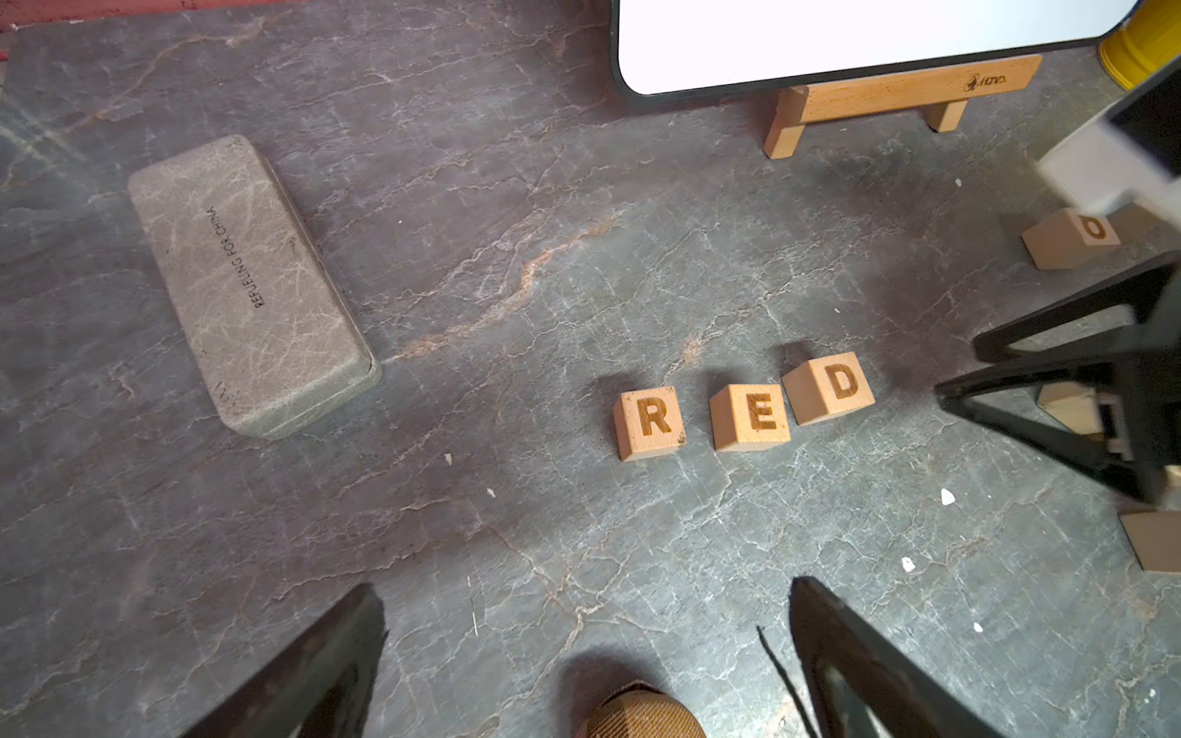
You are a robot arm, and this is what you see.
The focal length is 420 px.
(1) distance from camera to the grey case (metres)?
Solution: 0.202 m.
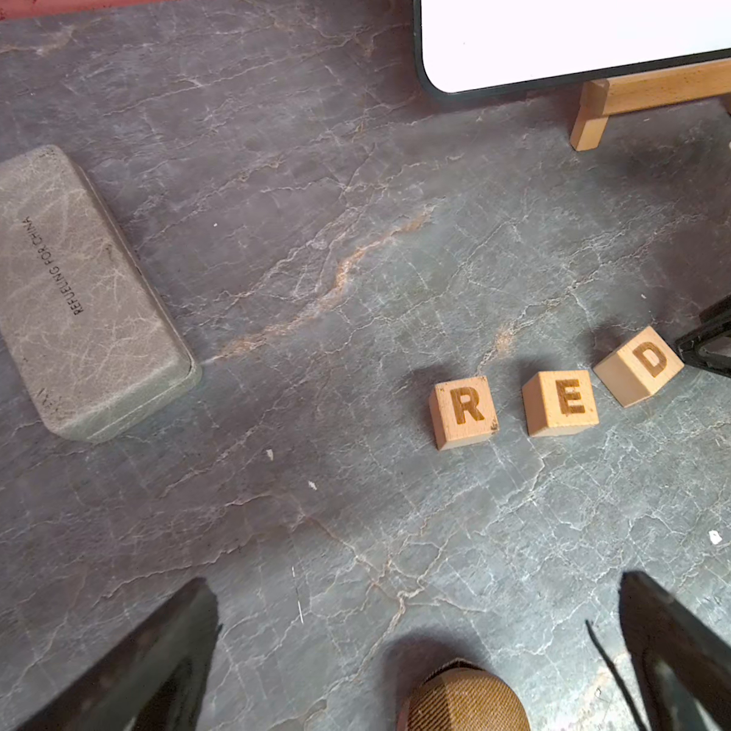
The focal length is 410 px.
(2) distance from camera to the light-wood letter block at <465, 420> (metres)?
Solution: 0.217 m.
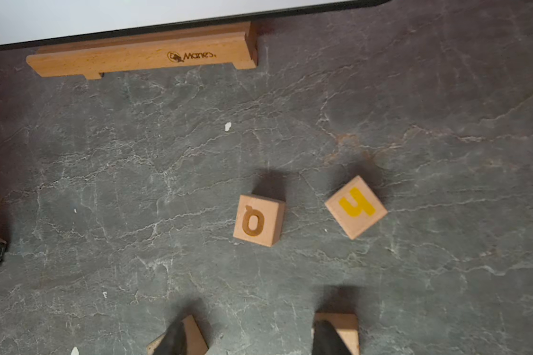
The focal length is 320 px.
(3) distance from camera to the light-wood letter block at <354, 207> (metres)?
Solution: 0.211 m.
